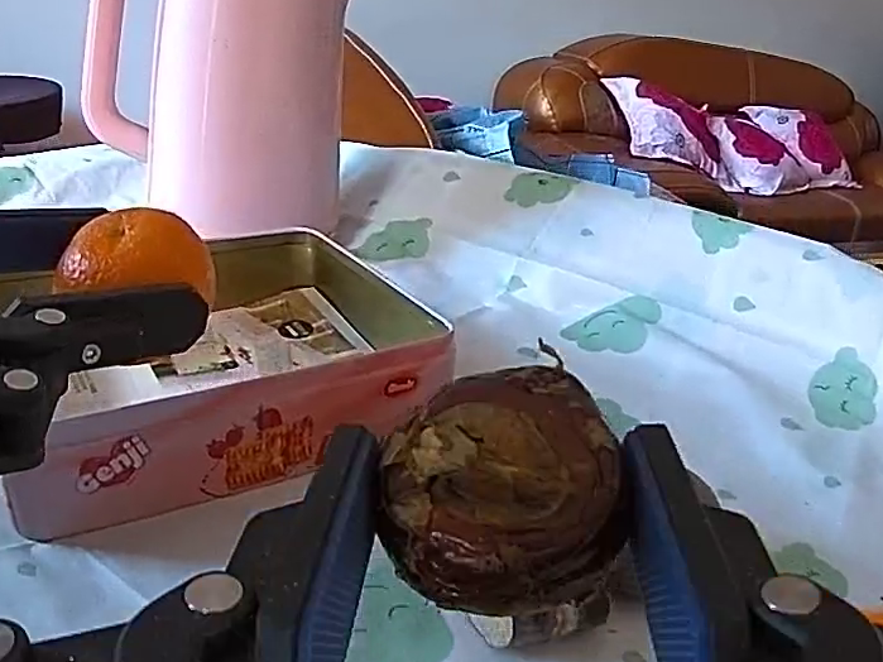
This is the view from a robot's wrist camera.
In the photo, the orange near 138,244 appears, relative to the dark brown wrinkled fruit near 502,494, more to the left.
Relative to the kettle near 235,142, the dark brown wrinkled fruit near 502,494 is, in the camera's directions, 16.5 centimetres right, 9.9 centimetres down and 36.8 centimetres back.
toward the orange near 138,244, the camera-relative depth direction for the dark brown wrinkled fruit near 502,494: farther
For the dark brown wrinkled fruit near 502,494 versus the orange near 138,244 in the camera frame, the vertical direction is down.
